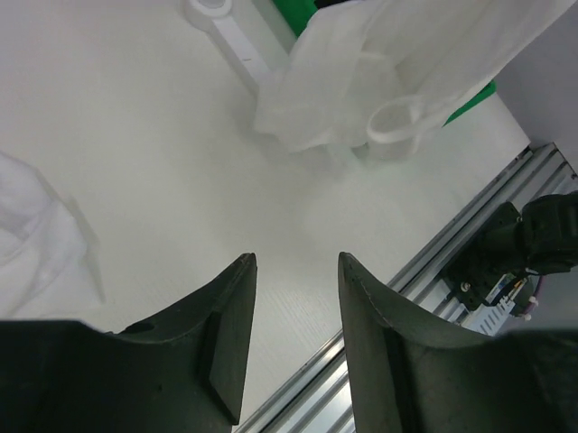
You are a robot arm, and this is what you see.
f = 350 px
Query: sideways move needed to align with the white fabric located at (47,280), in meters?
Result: left 0.204
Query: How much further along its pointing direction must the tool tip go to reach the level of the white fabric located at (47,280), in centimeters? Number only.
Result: 6.1
